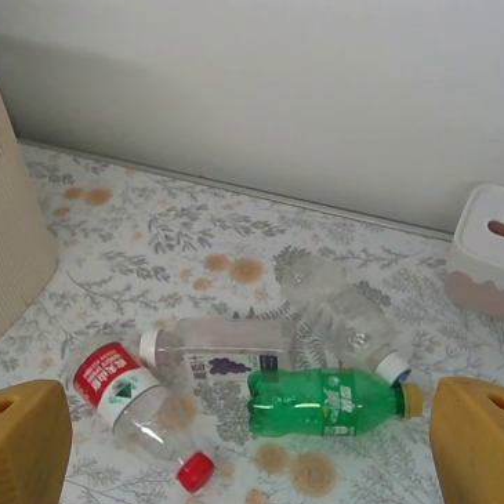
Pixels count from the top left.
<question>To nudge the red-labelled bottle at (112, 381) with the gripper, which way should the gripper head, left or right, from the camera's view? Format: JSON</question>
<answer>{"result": "left"}</answer>
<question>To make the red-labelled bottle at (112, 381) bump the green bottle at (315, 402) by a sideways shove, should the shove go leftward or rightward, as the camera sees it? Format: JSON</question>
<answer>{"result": "rightward"}</answer>
